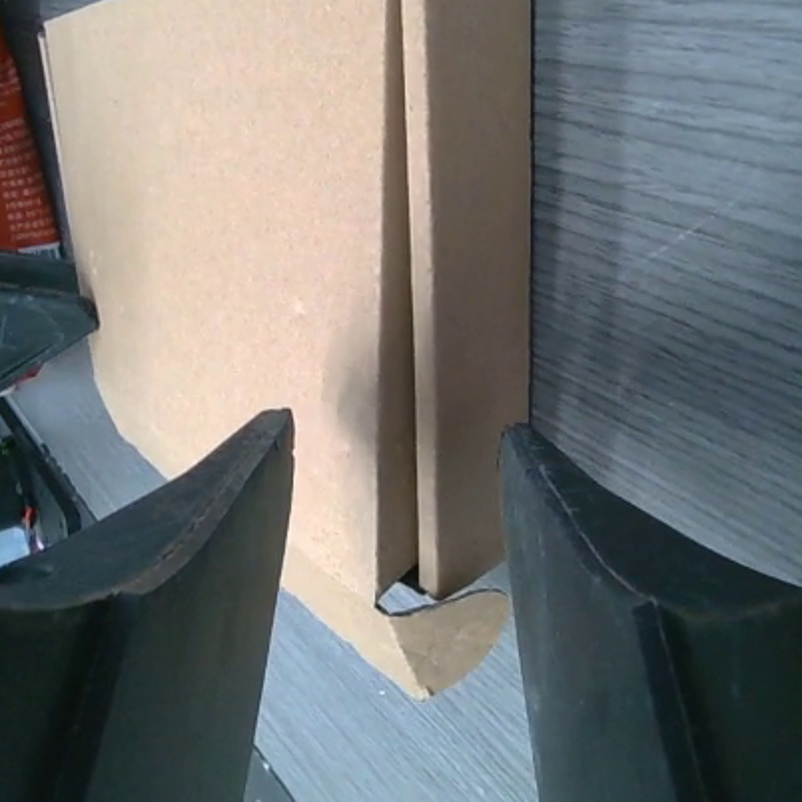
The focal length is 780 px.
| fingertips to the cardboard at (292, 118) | 68 mm. |
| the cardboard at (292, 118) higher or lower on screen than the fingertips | Higher. |
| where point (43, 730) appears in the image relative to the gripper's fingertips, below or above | Below. |
